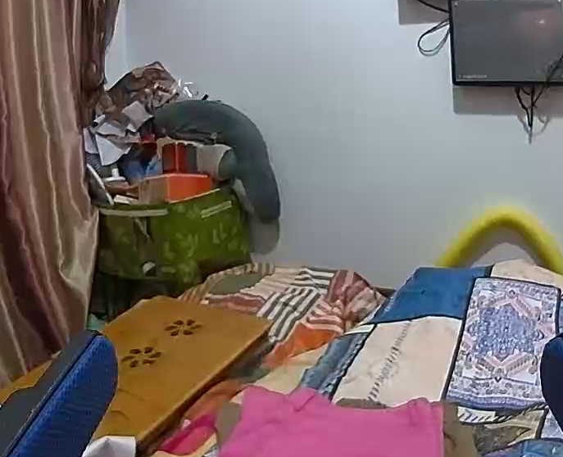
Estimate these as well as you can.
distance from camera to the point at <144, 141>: 197cm
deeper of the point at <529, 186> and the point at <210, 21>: the point at <210, 21>
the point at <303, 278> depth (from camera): 133cm
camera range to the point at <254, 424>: 59cm
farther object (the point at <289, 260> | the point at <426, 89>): the point at <289, 260>
